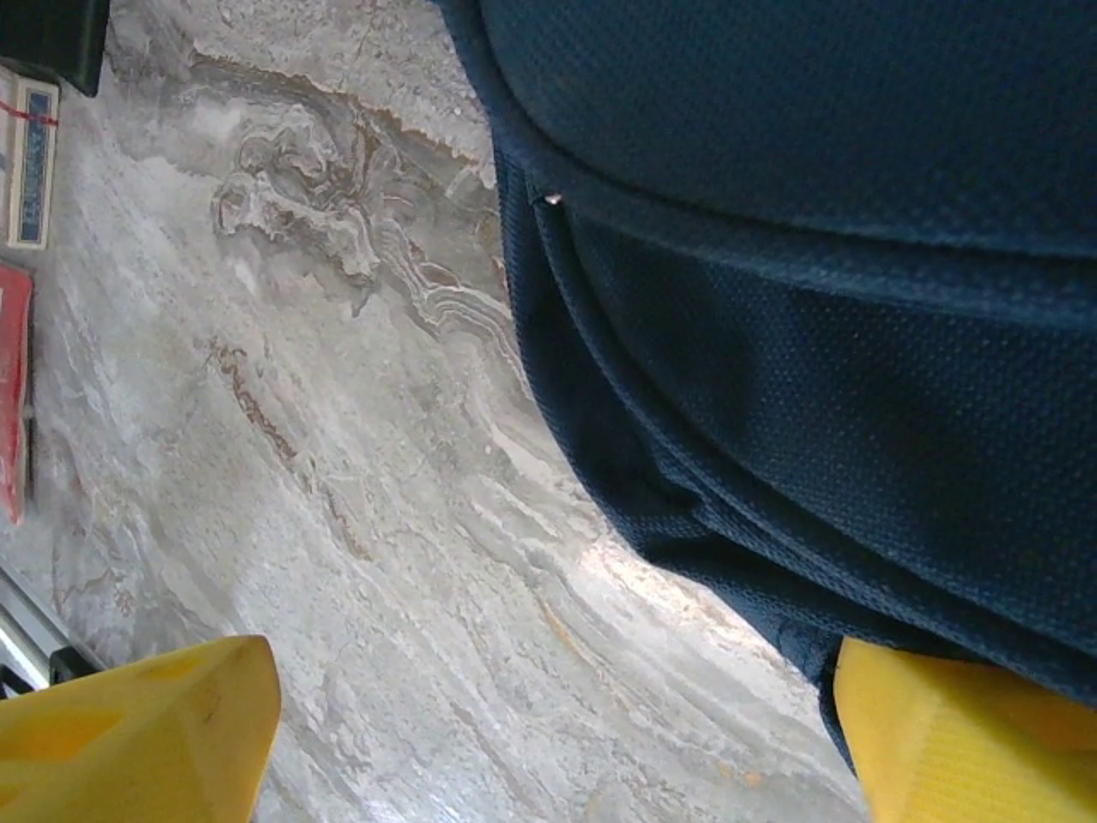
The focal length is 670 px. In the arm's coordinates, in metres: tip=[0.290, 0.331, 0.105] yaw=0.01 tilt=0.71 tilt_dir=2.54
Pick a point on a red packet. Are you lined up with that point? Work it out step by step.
Red packet: at (12, 282)
Spot straight below the gripper: (759, 535)
Gap right in the picture ≈ -0.433 m
Gap up in the picture ≈ 0.100 m
Picture right, in the arm's axes = (cos(yaw), sin(yaw)) = (cos(0.01), sin(0.01)) = (1.000, 0.010)
Picture up, in the arm's axes = (-sin(yaw), cos(yaw)) = (-0.010, 1.000)
Move = gap right × picture right + gap up × picture up = -0.433 × (1.000, 0.010) + 0.100 × (-0.010, 1.000) = (-0.434, 0.096) m
Target = tip + move = (0.290, 0.331) + (-0.434, 0.096) = (-0.144, 0.427) m
Length of the move = √((-0.434)² + 0.096²) = 0.444 m
Lined up (within 0.02 m)? 0.444 ≥ 0.02, so no
